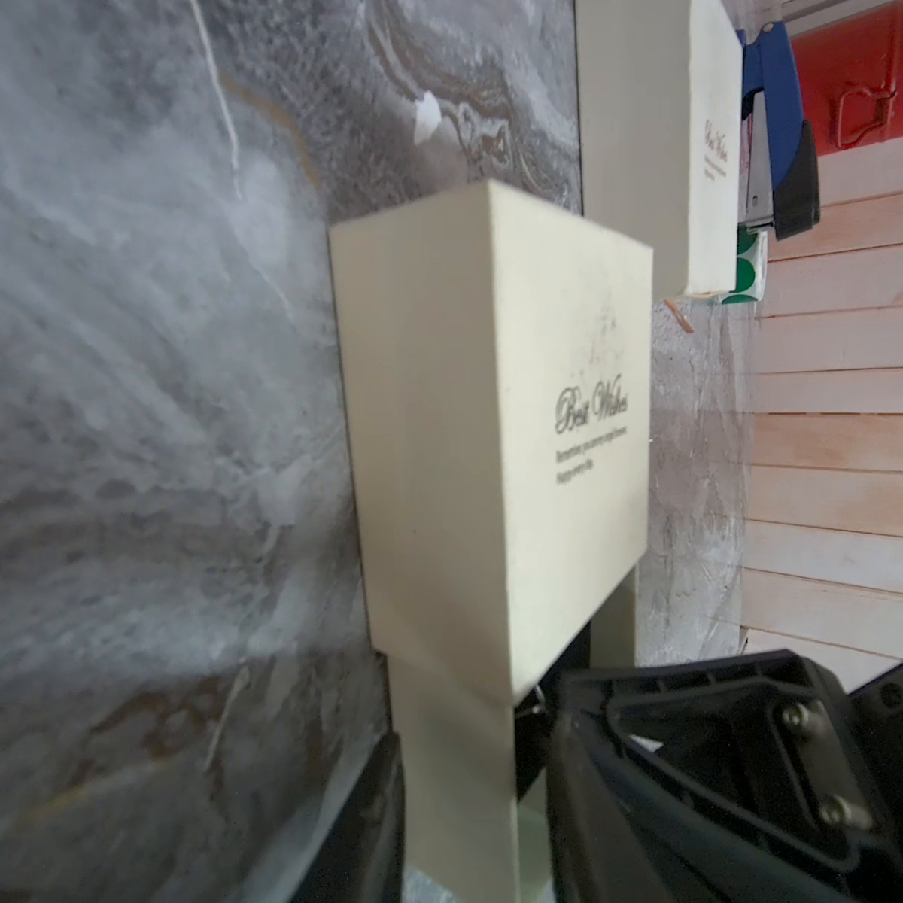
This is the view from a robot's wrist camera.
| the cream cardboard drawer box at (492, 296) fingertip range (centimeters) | 8 |
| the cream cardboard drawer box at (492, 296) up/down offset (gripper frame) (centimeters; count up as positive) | 7 |
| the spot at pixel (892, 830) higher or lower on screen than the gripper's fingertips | lower |
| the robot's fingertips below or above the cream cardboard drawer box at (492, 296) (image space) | below |
